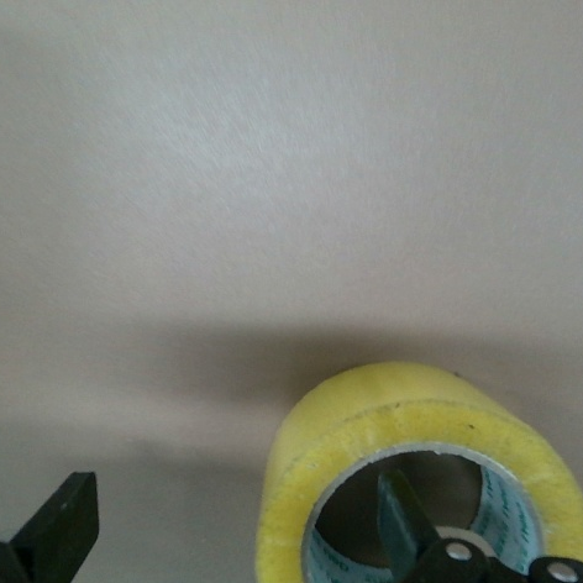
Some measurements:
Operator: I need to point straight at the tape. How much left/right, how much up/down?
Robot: Needs 45 mm to the right and 32 mm up to point at the tape.
